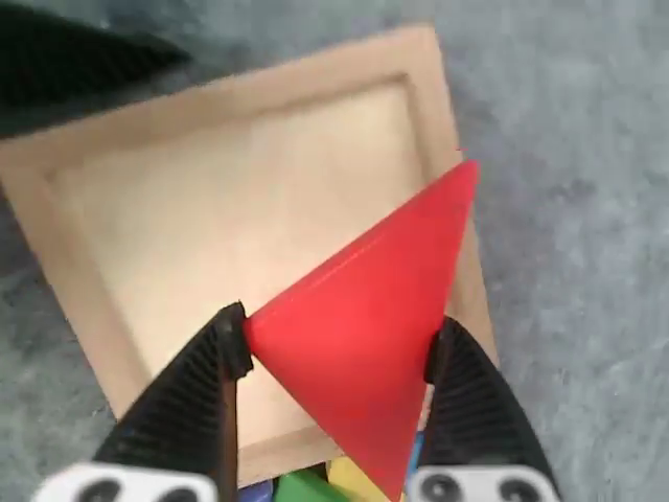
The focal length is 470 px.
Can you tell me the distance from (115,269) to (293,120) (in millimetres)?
69

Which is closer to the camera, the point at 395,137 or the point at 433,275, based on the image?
the point at 433,275

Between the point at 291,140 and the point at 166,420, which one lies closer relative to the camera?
the point at 166,420

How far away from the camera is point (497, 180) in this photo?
0.524ft

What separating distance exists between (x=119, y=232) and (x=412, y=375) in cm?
9.3

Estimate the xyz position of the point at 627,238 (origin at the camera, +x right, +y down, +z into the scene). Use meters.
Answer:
(0.110, -0.002, 0.175)

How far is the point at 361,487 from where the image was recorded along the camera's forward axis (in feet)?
0.56

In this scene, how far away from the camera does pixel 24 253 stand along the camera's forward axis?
13.8cm

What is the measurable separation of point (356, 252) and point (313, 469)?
100 millimetres

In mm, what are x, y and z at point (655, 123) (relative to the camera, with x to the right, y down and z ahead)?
(114, -43, 166)

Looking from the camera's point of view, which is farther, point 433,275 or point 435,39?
point 435,39

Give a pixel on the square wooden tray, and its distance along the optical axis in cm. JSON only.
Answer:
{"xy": [241, 88], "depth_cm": 13.2}

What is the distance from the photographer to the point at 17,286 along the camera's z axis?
0.459 feet

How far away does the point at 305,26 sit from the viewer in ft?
0.45

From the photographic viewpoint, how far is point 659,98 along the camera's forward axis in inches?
6.48

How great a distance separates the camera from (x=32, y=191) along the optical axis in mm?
132

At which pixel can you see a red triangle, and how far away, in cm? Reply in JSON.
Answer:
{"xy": [366, 303], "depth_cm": 11.2}

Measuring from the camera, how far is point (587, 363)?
187mm

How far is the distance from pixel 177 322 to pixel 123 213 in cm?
3.8
